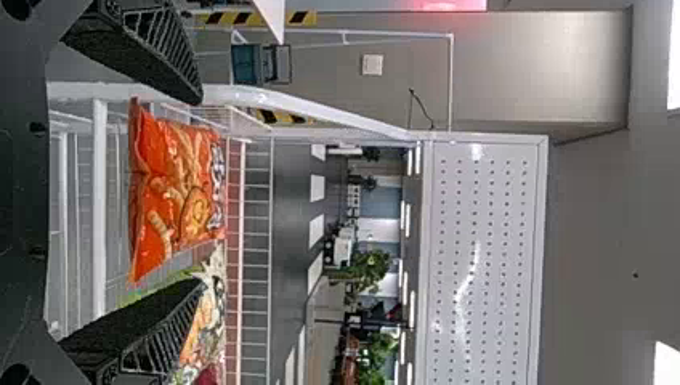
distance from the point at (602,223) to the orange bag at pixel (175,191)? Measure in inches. 105.1
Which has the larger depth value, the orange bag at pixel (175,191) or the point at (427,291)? point at (427,291)
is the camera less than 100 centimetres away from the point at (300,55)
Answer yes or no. No
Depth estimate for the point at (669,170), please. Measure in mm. 1759
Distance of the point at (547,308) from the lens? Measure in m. 2.851
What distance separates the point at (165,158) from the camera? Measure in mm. 332
